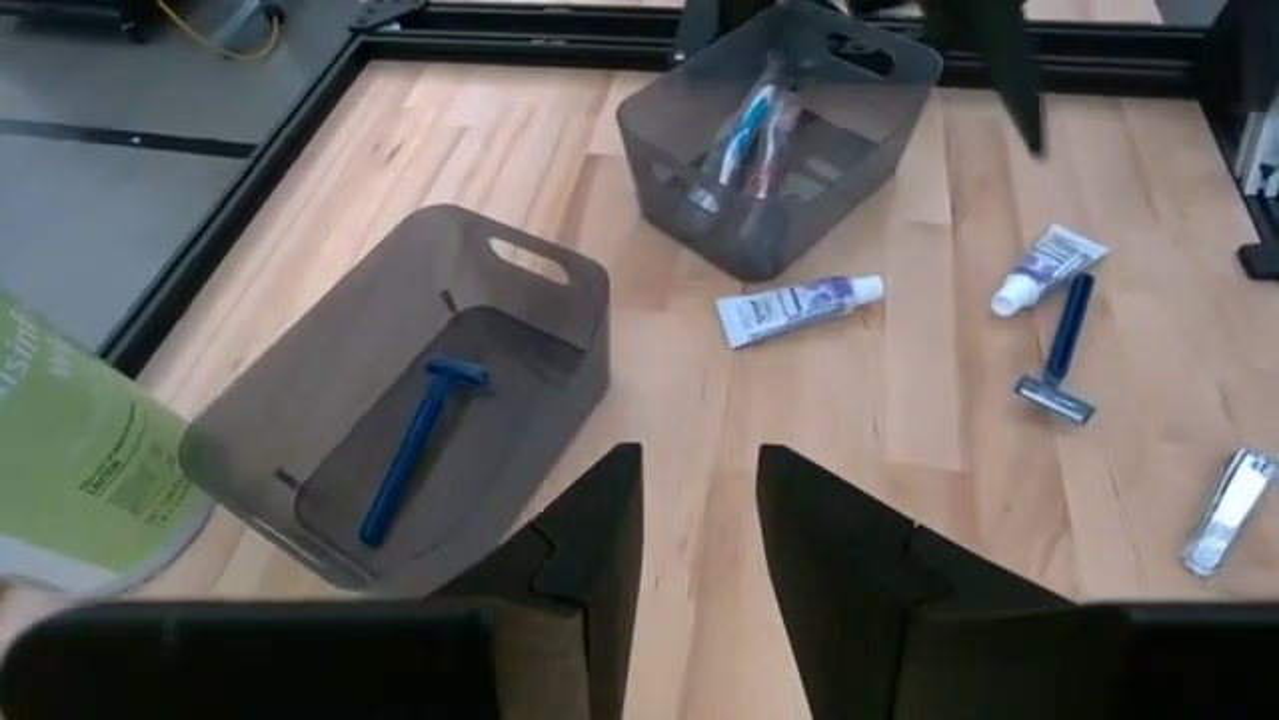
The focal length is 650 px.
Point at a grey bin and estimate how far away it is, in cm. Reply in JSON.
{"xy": [868, 83], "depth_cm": 48.1}
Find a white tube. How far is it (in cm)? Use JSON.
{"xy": [780, 311], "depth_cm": 40.4}
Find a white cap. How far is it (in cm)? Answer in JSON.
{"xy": [1020, 293], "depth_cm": 39.2}
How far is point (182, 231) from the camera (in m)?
1.797
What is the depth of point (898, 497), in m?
0.345
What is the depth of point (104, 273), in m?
1.733
